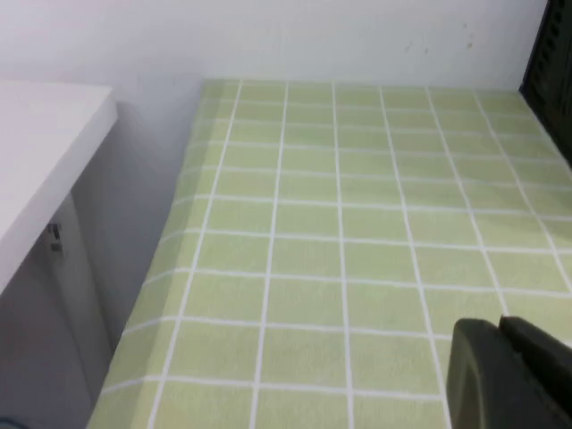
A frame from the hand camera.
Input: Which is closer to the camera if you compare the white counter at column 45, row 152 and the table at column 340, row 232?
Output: table
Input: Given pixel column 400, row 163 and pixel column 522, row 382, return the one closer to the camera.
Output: pixel column 522, row 382
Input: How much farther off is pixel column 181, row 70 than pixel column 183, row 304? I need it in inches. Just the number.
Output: 10.1
